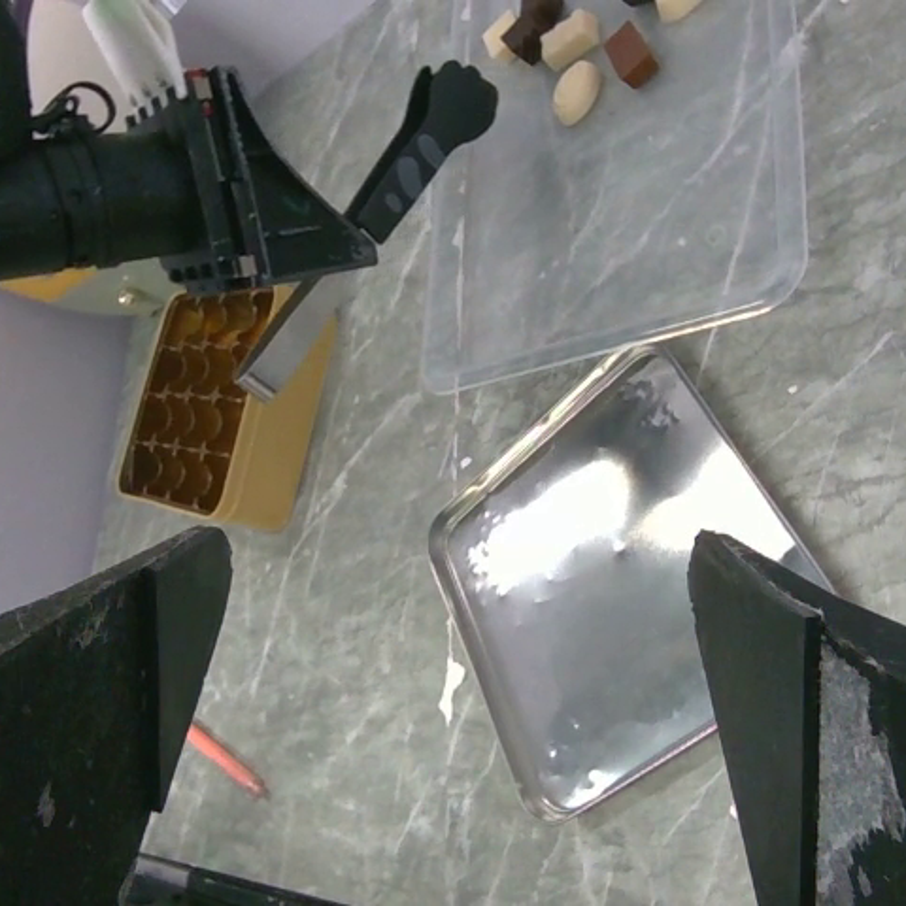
Q1. How far do the arm's fingertips sit from the metal tray located at <559, 542> in meters?
A1. 0.291

